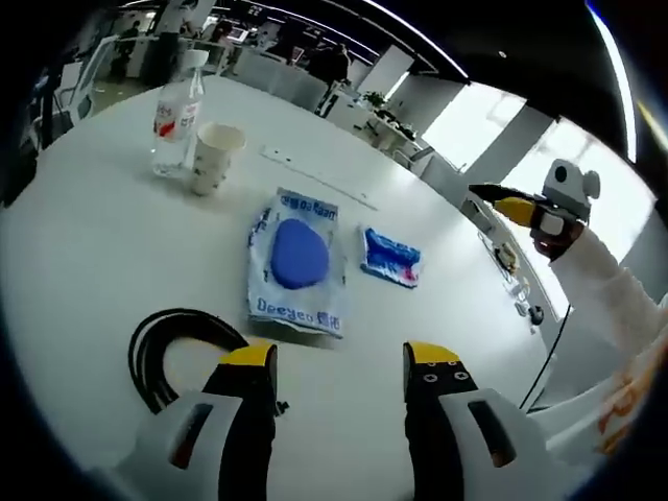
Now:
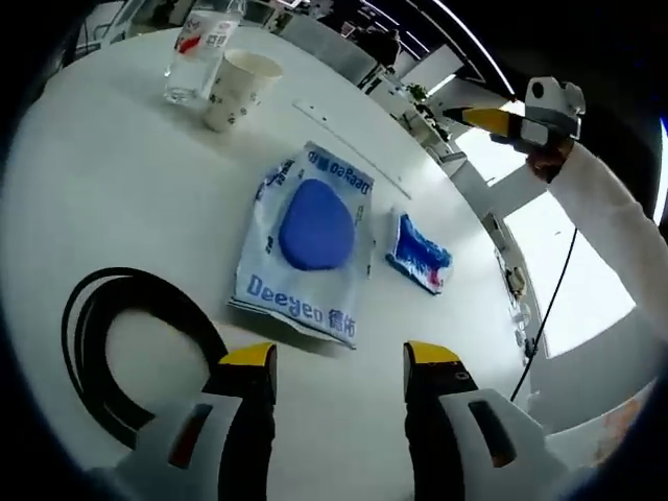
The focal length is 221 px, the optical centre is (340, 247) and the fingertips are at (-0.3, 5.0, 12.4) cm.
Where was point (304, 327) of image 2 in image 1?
[300, 326]
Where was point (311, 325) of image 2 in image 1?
[305, 324]
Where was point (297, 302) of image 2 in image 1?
[293, 311]
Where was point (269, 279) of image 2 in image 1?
[270, 298]
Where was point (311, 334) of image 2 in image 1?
[306, 331]
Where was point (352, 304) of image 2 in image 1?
[334, 306]
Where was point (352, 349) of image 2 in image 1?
[339, 338]
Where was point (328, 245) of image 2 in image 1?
[309, 267]
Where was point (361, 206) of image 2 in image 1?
[330, 231]
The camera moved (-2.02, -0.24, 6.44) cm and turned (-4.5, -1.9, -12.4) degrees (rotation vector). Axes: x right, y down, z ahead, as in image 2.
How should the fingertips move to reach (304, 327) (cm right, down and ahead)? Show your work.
Match in image 1: (300, 326)
Lens distortion: too large to triangulate
Depth ≈ 13.6 cm
Right of the camera ≈ -2.4 cm
Down from the camera ≈ 5.2 cm
From the fingertips = (right, down, depth) − fingertips = (-2.4, 5.2, 13.6) − (-0.3, 5.0, 12.4) = (-2.1, 0.2, 1.2) cm
Would closing now pinch that exact spot? maybe
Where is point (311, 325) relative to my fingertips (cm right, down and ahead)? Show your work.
Match in image 1: (305, 324)
Lens distortion: small
Without the rotation = (305, 324) rotated by (4.5, 1.9, 12.4) degrees = (300, 297)
Parallax in y = 297 − 325 = -28 px
Pixels from centre = 297 − 247 = 50 px
Depth = (focal length × move down − pixels from centre × move ahead) / parallax = (221 × (-0.24) − 50 × 6.44) / (-28) = (-53.04 − 322) / (-28) = -375.04 / (-28) = 13.4 cm
Right of the camera ≈ -1.9 cm
Down from the camera ≈ 4.9 cm
From the fingertips = (right, down, depth) − fingertips = (-1.9, 4.9, 13.4) − (-0.3, 5.0, 12.4) = (-1.6, -0.1, 1.0) cm
Would closing now pinch that exact spot? maybe
